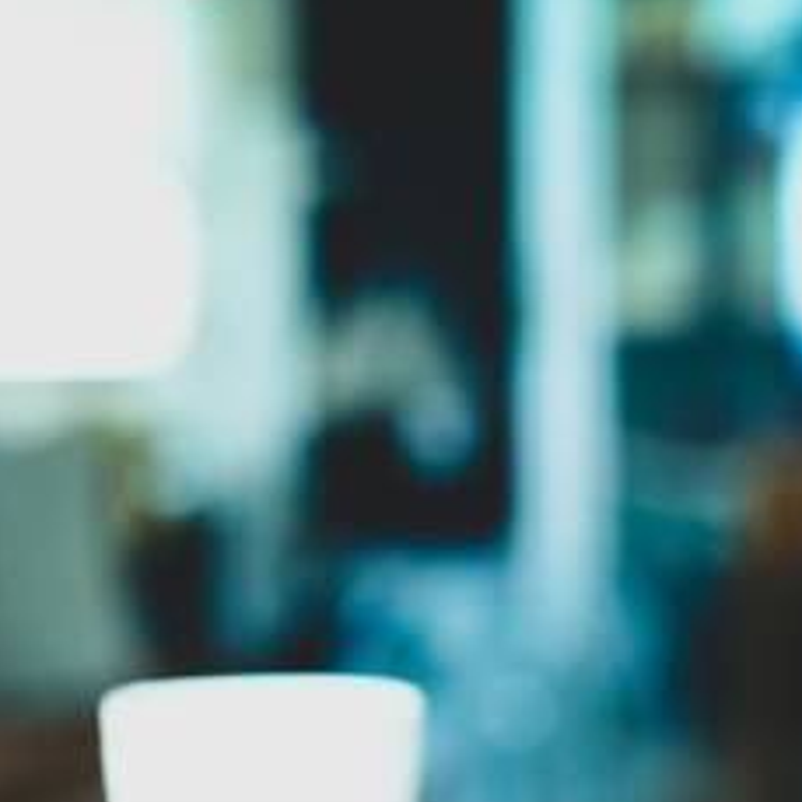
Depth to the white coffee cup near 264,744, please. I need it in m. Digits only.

1.098

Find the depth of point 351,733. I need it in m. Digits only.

1.100

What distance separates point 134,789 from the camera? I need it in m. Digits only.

1.124

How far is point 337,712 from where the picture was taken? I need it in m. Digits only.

1.100

